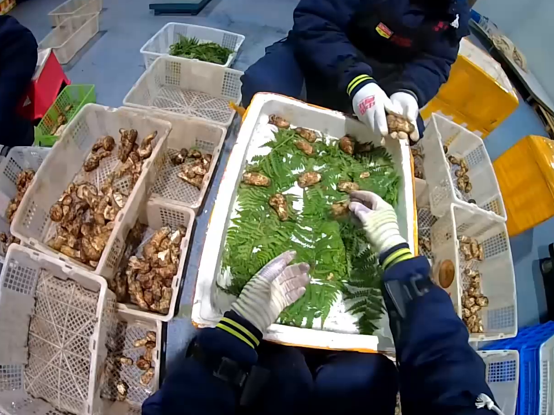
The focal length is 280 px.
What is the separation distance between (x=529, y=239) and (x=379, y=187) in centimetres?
160.9

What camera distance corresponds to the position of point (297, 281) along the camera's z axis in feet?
1.569

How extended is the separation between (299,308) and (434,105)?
1.267 metres

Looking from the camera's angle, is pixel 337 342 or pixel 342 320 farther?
pixel 342 320

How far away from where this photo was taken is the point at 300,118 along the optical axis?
29.57 inches

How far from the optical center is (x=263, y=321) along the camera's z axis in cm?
42.7

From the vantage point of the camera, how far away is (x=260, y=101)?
0.685m

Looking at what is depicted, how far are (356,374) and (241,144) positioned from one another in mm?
536

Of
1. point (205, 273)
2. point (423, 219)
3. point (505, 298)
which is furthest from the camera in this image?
point (423, 219)

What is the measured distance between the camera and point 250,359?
384 mm

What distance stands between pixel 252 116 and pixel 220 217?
283mm

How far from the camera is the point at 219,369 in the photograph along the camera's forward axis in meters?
0.347

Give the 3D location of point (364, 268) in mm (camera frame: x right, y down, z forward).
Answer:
(212, 148, 643)

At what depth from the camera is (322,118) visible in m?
0.737

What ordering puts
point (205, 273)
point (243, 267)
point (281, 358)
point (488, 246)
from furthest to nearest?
point (488, 246), point (243, 267), point (205, 273), point (281, 358)

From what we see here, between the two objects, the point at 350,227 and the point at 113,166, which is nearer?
the point at 350,227

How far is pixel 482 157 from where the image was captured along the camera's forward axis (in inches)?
42.77

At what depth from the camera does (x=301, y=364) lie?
46.5 cm

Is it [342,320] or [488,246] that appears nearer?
[342,320]

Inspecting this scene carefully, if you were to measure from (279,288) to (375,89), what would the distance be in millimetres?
511

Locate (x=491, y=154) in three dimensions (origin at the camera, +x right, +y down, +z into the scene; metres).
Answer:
(1.210, -0.331, 1.223)

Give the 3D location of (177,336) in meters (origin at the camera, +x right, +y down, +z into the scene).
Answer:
(-0.335, 0.420, 0.811)

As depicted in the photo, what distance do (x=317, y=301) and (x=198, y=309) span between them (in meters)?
0.263
